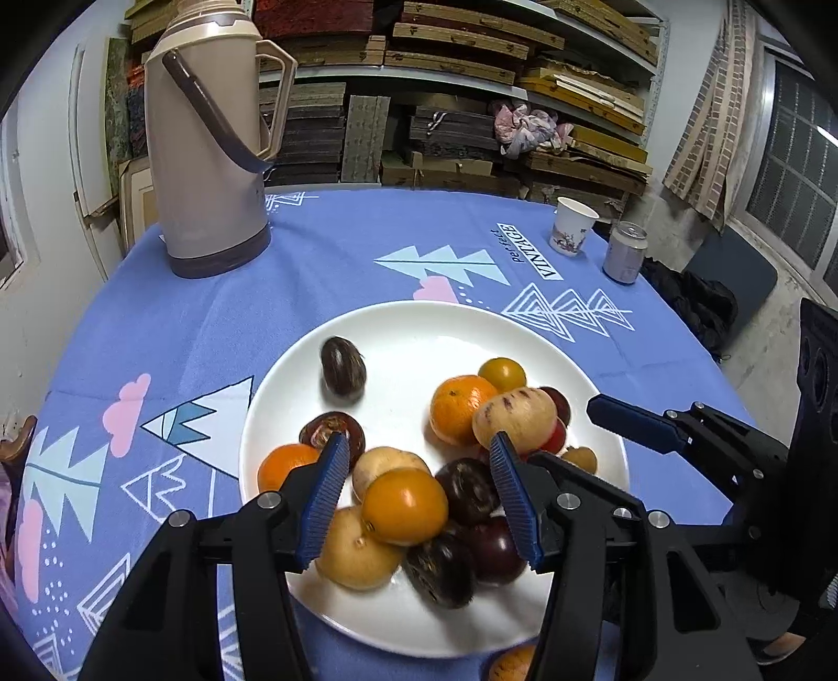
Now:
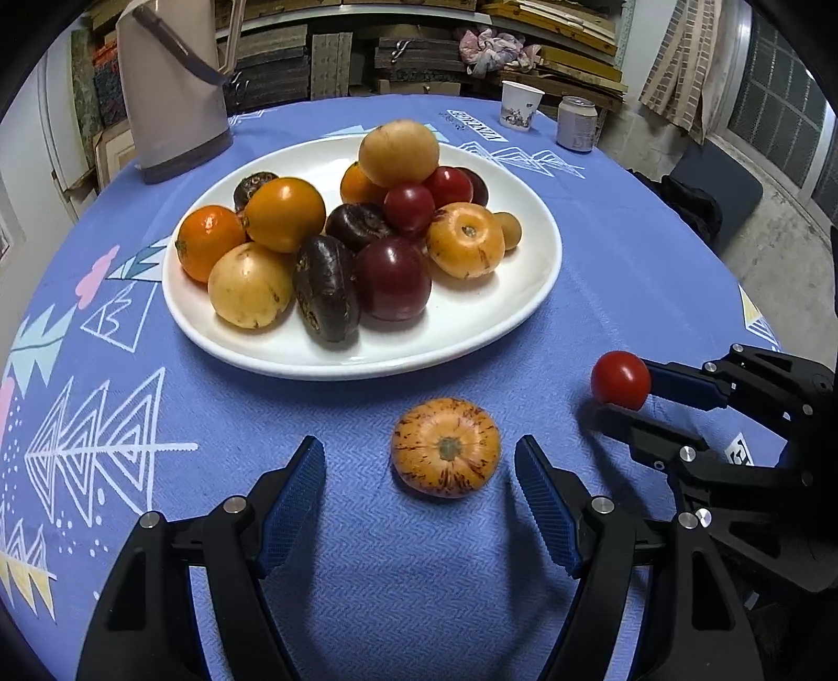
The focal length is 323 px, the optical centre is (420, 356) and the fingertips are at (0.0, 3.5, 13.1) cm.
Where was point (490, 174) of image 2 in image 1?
[565, 375]
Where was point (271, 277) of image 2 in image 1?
[386, 561]
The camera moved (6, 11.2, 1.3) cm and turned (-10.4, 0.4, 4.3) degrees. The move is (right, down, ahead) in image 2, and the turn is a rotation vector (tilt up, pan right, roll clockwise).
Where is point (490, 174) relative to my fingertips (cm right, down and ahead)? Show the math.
Match in image 1: (565, 375)
Lens distortion: too large to triangulate
Depth by eye ≈ 23.2 cm
Right of the camera ≈ 5.8 cm
Down from the camera ≈ -15.1 cm
From the fingertips = (right, down, depth) − fingertips = (5.8, -15.1, 23.2) − (0.0, 3.5, 13.1) = (5.8, -18.6, 10.1) cm
If I closed now, would that point be between the fingertips? no
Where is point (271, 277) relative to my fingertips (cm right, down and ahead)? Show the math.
Match in image 1: (386, 561)
Lens distortion: too large to triangulate
Depth by eye ≈ 13.7 cm
Right of the camera ≈ -7.0 cm
Down from the camera ≈ -3.7 cm
From the fingertips = (right, down, depth) − fingertips = (-7.0, -3.7, 13.7) − (0.0, 3.5, 13.1) = (-7.0, -7.2, 0.6) cm
If I closed now, would that point be between the fingertips? no
